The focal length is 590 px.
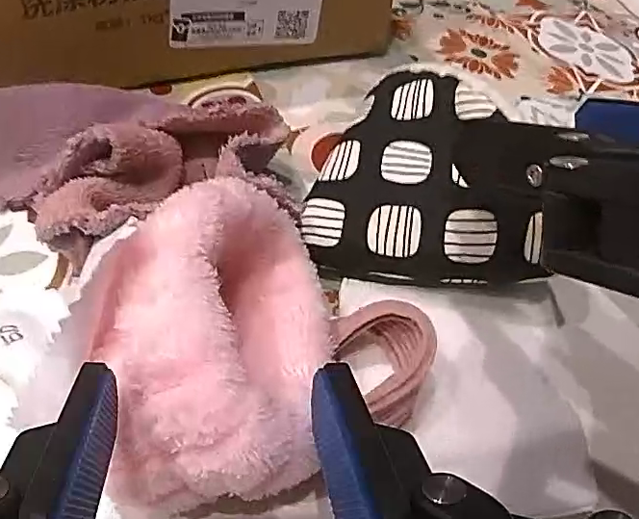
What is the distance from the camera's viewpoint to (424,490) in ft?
0.271

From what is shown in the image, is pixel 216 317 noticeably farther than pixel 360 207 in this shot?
No

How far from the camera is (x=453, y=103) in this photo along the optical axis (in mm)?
191

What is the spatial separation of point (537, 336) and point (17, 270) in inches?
7.18

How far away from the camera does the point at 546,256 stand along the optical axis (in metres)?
0.096

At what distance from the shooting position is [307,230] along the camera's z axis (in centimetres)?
19.2

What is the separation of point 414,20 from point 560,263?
0.937 ft

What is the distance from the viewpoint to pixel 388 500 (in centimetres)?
8.2

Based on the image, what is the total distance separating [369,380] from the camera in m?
0.170

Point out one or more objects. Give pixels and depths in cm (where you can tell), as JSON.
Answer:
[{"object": "fluffy pink slipper", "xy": [210, 344], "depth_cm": 11.5}, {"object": "mauve cloth", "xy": [105, 150], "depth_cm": 18.6}, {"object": "pink band", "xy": [389, 344]}]

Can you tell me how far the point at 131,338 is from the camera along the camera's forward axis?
0.383ft

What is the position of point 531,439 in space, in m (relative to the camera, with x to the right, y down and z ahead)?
(0.065, 0.054, 0.165)

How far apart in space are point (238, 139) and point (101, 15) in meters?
0.100

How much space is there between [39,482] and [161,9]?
0.219 meters

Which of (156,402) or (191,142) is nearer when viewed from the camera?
(156,402)

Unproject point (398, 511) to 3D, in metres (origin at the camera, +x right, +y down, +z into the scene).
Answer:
(0.013, 0.036, 0.080)

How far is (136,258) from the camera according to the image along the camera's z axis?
124 mm

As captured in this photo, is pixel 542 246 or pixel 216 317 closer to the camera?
pixel 542 246
